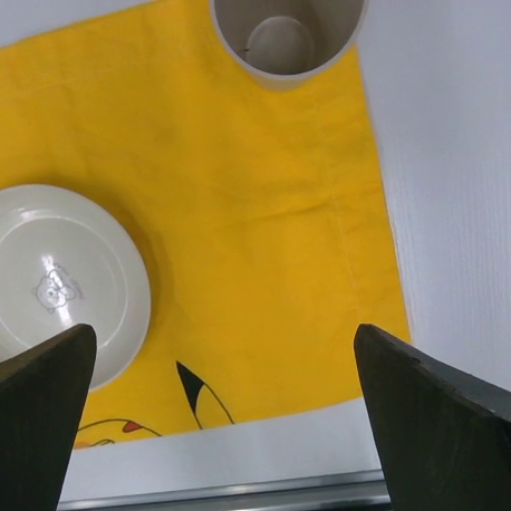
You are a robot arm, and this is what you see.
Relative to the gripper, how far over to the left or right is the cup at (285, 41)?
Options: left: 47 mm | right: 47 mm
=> right: 47 mm
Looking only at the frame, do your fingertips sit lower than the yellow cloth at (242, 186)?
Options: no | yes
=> yes
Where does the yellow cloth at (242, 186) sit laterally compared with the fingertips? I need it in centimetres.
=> Right: 1.2 cm
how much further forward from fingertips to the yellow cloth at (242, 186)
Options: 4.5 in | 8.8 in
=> 8.8 in
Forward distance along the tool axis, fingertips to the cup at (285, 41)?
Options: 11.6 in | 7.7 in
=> 11.6 in
